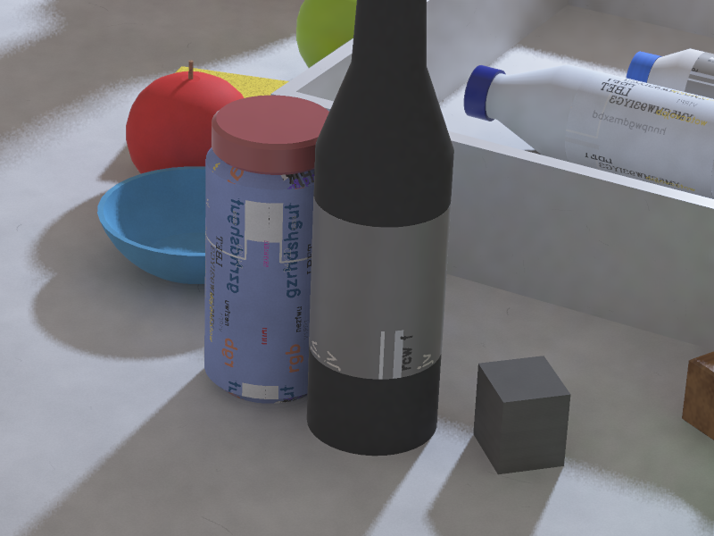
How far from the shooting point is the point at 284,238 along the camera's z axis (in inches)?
40.82

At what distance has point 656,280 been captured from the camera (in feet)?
3.749

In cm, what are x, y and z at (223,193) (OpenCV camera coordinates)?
(-5.9, -3.3, 103.6)

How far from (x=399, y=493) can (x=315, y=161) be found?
0.491 feet

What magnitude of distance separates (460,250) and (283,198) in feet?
0.612

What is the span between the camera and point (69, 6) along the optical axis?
59.18 inches

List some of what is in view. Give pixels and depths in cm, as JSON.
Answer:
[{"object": "bottle", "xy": [603, 122], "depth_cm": 127.5}, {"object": "jar", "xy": [260, 247], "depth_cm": 103.9}]

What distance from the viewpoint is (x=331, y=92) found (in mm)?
1251

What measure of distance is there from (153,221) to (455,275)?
16.1 centimetres

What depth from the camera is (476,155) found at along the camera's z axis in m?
1.164

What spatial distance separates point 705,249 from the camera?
1.123 m

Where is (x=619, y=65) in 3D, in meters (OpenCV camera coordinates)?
(0.162, -0.125, 1.444)

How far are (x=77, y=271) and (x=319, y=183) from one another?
0.749 feet

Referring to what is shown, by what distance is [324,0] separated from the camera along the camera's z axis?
4.495ft

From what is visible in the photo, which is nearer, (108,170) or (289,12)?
(108,170)

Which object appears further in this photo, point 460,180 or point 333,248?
point 460,180

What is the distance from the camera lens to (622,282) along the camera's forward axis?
1153 mm
